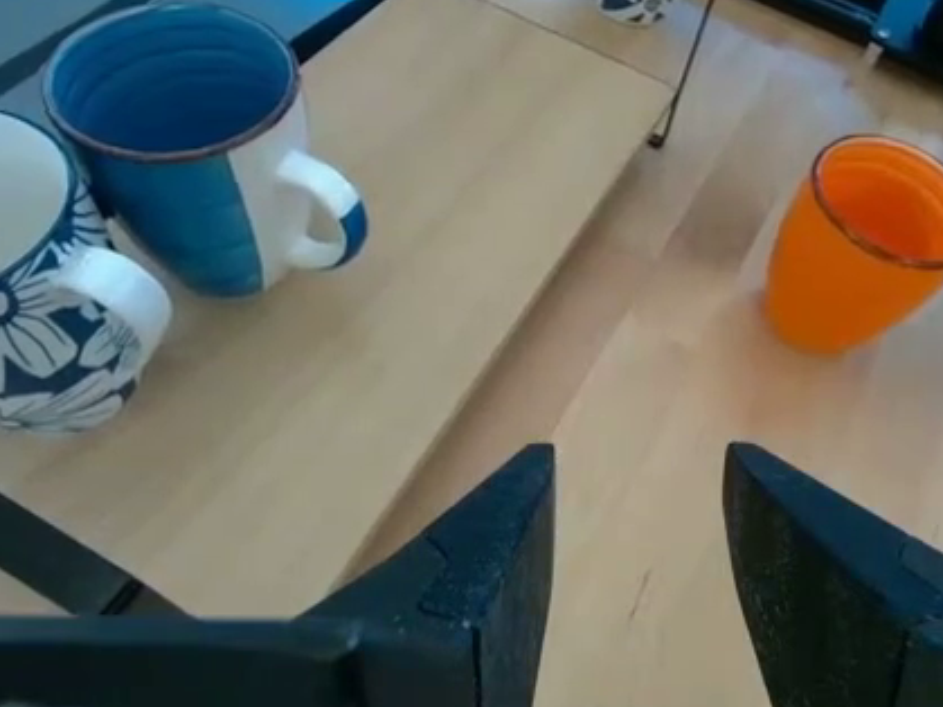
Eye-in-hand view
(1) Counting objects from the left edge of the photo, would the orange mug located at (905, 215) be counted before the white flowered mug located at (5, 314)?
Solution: no
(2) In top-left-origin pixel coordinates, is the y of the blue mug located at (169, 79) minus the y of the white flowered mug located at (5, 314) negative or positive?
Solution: negative
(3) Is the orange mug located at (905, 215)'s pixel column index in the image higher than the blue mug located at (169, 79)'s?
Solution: yes
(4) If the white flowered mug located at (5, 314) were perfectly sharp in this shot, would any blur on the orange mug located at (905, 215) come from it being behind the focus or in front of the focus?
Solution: behind the focus
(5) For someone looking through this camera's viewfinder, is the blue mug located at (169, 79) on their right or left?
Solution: left
